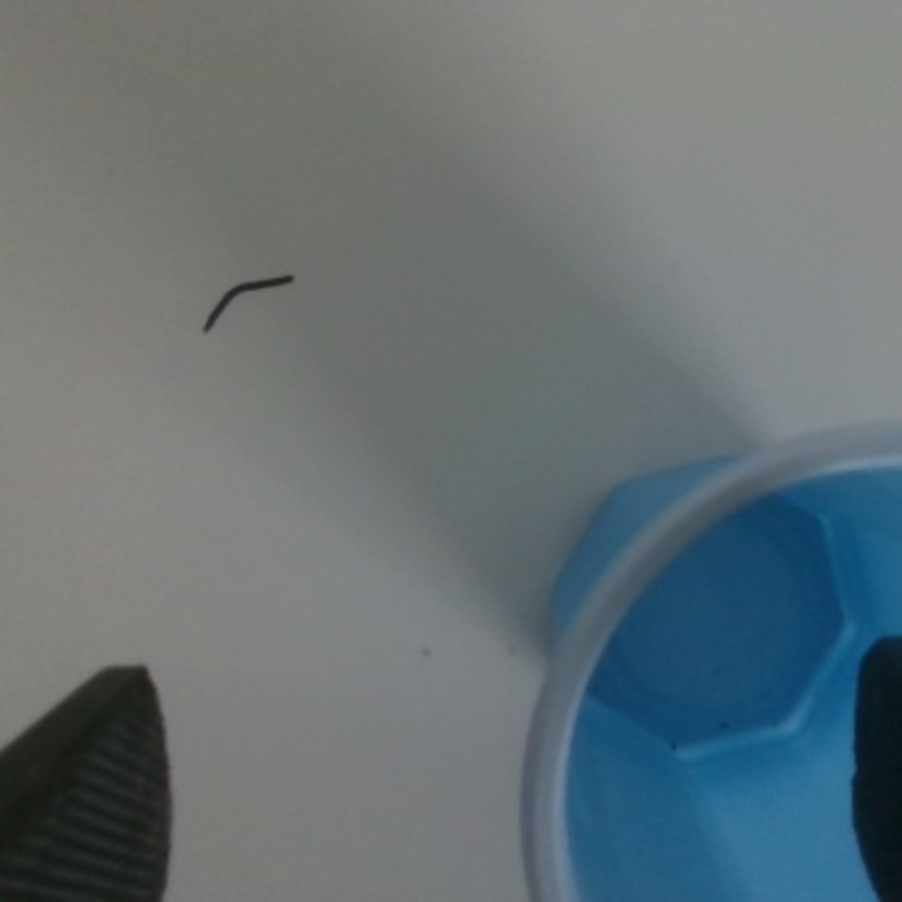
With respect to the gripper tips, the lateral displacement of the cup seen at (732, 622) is 3.6cm to the right.
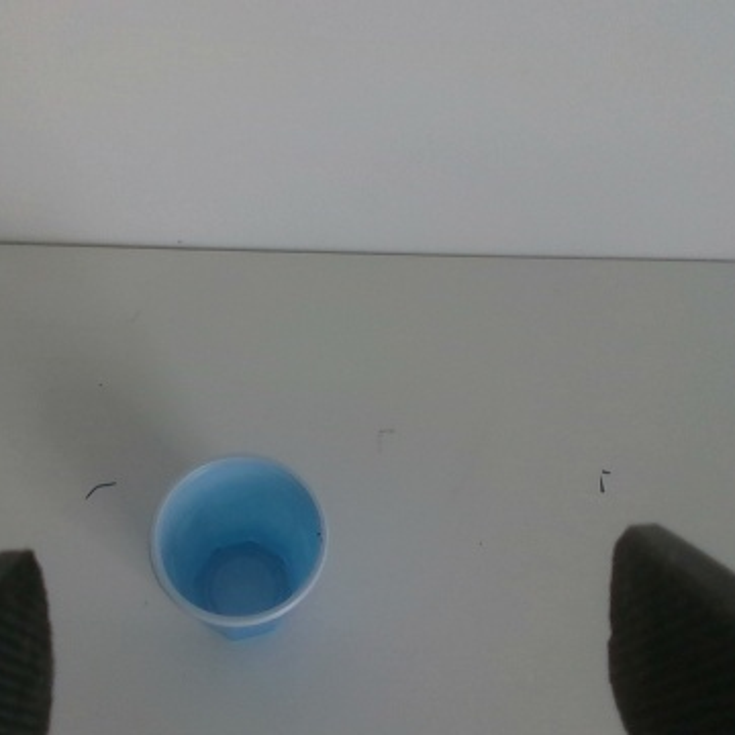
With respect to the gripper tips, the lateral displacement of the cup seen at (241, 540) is 3.7cm to the left.
